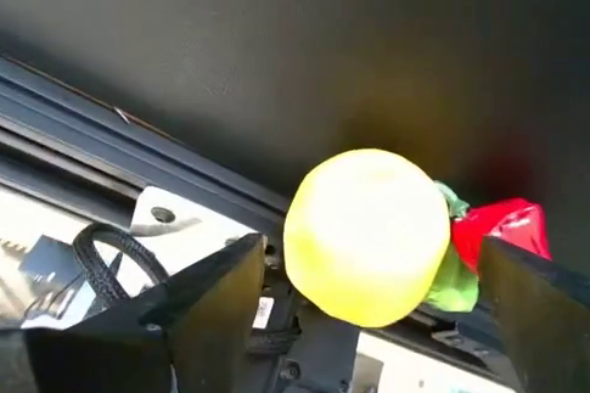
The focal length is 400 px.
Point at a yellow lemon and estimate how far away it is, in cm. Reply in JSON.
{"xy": [366, 223], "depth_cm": 11.0}
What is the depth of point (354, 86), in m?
0.11
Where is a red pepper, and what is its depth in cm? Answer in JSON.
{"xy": [510, 220], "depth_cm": 12.6}
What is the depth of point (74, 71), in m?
0.13
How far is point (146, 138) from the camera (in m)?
0.14
